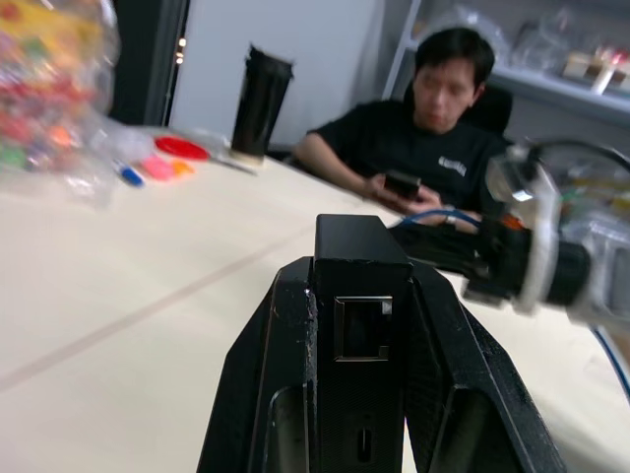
Prompt: depth from camera for the surface at [460, 94]
Response: about 0.923 metres

Prompt: depth from camera for the surface at [592, 230]
Response: about 0.244 metres

Prompt: depth from camera for the person near [412, 147]
Response: about 1.000 metres

Prompt: depth from camera for the surface at [589, 282]
Response: about 0.236 metres

Prompt: depth from camera for the square port near [360, 327]
Response: about 0.076 metres

Prompt: depth from camera for the surface at [331, 251]
Response: about 0.080 metres

